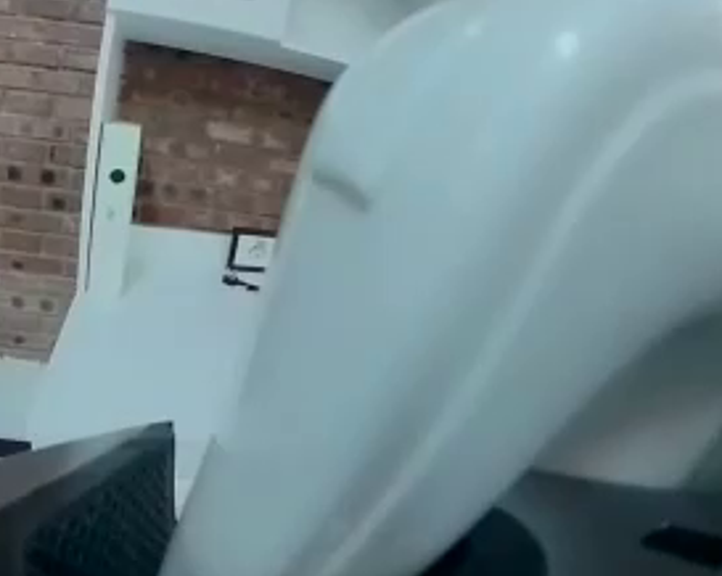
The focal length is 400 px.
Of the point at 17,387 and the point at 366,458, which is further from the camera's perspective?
the point at 17,387

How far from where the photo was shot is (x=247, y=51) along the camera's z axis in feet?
2.30

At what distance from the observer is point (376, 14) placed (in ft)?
2.99

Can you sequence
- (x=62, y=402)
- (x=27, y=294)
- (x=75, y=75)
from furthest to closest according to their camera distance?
1. (x=27, y=294)
2. (x=75, y=75)
3. (x=62, y=402)

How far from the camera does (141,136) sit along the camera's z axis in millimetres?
828

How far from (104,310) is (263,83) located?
2.257 ft

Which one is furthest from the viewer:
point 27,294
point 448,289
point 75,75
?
point 27,294

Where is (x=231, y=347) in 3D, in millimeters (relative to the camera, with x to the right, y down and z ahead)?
(-213, 105, 653)

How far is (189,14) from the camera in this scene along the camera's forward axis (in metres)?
0.52

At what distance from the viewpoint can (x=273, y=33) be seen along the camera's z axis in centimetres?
59.2

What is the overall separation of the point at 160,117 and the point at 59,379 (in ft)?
2.28

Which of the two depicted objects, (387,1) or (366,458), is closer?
(366,458)

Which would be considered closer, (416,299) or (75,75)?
(416,299)

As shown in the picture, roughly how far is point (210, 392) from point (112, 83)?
1.949 feet

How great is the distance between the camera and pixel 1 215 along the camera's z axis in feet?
2.39

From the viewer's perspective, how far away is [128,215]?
603 millimetres

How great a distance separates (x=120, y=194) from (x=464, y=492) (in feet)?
2.28

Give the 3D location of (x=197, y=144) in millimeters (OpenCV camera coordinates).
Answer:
(-403, -364, 903)

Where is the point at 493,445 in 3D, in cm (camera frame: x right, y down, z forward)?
(1.8, 2.0, 5.3)

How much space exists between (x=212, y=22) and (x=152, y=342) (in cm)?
54.9

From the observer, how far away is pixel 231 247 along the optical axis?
955 millimetres

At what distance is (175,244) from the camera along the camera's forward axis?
35.61 inches

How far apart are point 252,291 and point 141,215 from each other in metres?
0.37
